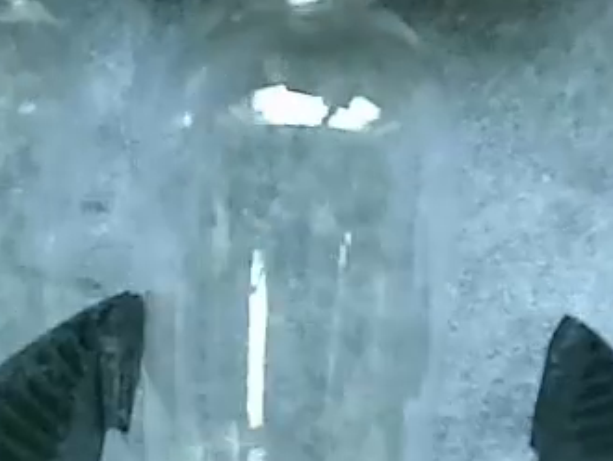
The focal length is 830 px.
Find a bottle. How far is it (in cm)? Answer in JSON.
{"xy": [288, 354], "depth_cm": 13.9}
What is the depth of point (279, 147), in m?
0.13
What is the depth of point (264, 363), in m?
0.14
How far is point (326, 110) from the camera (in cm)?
13.0
